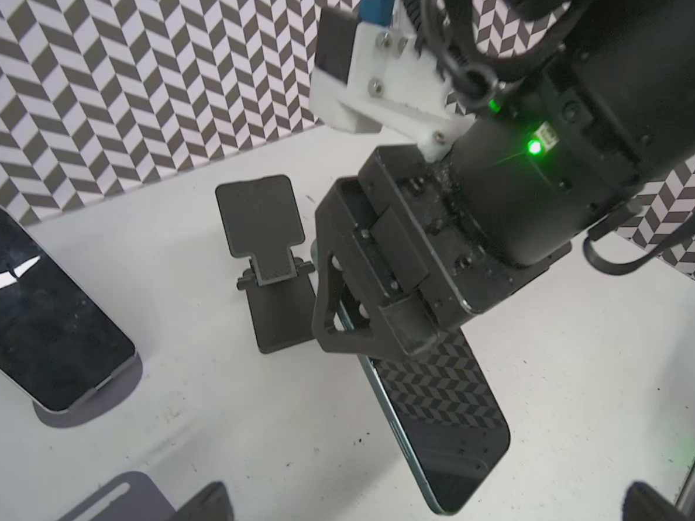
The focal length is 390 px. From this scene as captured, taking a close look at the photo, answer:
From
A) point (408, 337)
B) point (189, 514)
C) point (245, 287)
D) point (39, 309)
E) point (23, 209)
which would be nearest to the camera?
point (189, 514)

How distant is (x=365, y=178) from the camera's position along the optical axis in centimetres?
14.1

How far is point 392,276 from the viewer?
0.14m

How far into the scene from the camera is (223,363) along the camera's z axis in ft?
1.34

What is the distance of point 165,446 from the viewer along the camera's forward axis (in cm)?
36.0

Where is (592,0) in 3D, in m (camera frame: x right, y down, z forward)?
(0.063, -0.062, 0.093)

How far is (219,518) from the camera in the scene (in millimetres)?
95

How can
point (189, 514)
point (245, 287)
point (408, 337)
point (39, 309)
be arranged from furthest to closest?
point (245, 287) → point (39, 309) → point (408, 337) → point (189, 514)

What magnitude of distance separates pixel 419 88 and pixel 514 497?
1.025ft

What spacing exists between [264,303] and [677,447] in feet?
1.43

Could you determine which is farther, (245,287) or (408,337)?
(245,287)

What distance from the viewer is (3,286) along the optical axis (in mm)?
334

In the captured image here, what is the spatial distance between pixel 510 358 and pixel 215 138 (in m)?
0.54

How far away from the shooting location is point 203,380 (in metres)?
0.40

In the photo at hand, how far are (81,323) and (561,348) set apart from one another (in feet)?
1.49

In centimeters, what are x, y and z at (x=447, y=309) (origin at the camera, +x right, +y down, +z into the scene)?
(3.5, 1.6, 12.8)

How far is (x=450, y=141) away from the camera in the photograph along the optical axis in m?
0.15

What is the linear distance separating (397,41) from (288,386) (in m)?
0.31

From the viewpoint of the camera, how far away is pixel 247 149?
0.71m

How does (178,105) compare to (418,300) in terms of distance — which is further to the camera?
(178,105)

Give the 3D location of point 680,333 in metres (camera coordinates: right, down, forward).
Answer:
(0.395, 0.080, 0.409)

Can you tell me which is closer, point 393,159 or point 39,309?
point 393,159

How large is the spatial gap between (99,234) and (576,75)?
0.57 meters
